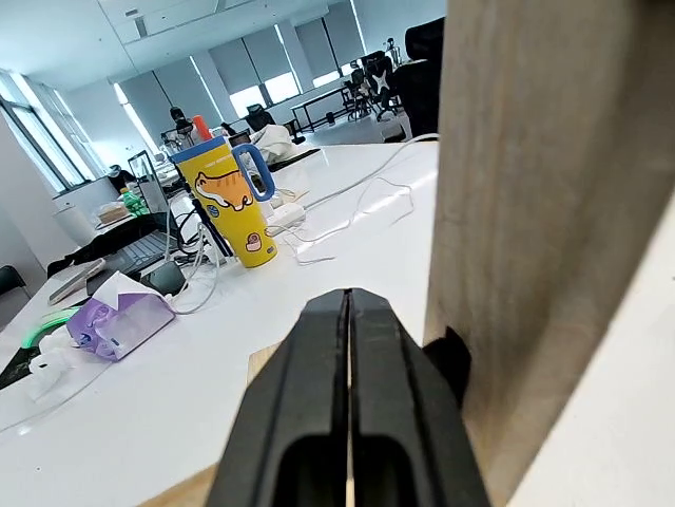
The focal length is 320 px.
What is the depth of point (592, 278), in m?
0.06
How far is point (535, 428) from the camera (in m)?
0.09
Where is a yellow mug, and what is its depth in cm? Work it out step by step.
Position in the image: (224, 189)
Opposite edges: (206, 142), (277, 251)
Apparent size = sqrt((277 - 206)**2 + (251 - 142)**2) = 130 px
Actual size ~ 20.5 cm
Distance from the camera = focal length * actual size / apparent size = 320 * 20.5 / 130 = 50.5 cm
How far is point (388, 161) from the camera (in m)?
0.84
